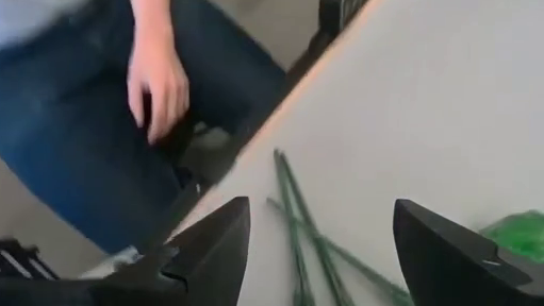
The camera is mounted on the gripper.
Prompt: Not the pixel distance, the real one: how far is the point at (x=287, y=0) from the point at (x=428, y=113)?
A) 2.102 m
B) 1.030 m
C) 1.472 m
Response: C

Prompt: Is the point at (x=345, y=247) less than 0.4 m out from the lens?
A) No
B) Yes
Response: B

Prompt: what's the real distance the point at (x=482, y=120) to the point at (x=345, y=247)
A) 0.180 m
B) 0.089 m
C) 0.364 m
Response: A

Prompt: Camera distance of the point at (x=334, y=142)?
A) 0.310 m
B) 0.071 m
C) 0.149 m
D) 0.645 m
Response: A

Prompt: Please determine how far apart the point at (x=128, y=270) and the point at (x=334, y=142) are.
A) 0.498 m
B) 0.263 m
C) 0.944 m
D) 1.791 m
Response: B

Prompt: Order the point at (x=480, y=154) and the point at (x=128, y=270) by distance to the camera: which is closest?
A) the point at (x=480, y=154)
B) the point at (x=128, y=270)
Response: B

